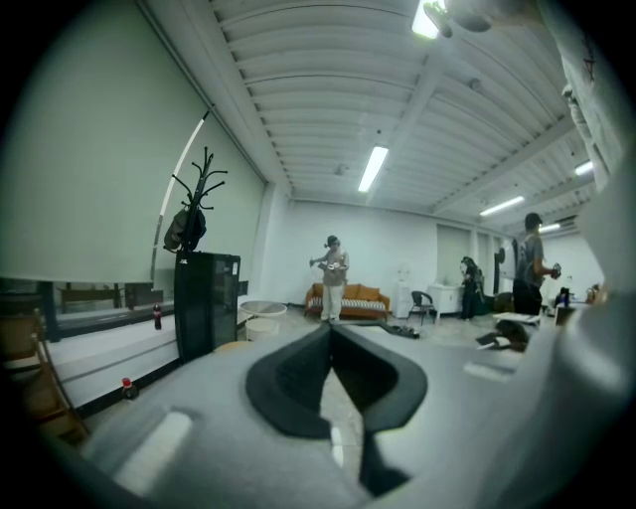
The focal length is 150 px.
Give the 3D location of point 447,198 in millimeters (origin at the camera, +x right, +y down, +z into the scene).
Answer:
(2971, -1283, 2882)

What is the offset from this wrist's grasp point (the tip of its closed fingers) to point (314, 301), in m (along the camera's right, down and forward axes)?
(-0.197, 0.970, 2.851)

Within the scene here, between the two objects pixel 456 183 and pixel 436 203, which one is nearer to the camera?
pixel 456 183

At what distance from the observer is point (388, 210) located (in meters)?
3.788

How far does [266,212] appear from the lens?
282.6cm

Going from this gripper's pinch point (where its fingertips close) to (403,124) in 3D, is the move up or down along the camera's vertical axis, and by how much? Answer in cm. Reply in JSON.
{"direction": "up", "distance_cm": 166.7}

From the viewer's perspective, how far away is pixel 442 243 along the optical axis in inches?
143.25

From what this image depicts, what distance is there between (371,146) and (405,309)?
346.9cm

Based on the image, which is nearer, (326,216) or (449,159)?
(449,159)

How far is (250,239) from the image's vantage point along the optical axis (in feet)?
8.505

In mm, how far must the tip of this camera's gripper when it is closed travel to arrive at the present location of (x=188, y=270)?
1184

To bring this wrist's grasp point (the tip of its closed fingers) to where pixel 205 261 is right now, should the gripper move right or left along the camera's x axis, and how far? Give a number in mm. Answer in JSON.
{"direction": "left", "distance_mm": 899}

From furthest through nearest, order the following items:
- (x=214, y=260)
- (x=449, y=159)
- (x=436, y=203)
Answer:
(x=436, y=203) → (x=449, y=159) → (x=214, y=260)

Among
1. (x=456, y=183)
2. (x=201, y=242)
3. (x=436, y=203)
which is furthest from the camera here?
(x=436, y=203)

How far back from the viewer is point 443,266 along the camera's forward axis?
3548mm

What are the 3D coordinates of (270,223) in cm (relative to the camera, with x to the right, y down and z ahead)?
(-106.9, -57.7, 289.8)

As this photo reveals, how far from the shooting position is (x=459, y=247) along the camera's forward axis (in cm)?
361.5

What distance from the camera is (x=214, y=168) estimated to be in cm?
146.0

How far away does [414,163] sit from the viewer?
85.68 inches

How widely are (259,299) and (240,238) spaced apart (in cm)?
119.6

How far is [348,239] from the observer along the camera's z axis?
371.5 centimetres

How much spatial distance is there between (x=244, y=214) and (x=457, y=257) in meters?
5.501

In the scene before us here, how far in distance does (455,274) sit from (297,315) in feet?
14.626

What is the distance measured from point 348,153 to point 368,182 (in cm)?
61.5

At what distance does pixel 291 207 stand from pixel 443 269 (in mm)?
4568

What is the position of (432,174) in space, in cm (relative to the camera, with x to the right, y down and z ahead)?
(208.9, -148.4, 231.5)

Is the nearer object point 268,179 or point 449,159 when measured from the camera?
point 449,159
